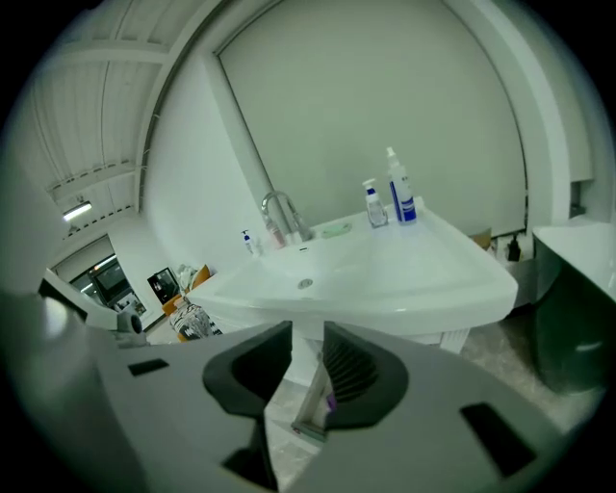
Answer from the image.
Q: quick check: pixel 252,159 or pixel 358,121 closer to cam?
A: pixel 358,121
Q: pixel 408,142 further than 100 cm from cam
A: no
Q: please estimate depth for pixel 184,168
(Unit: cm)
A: 93.0
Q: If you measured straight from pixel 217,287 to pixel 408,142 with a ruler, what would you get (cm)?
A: 108.5
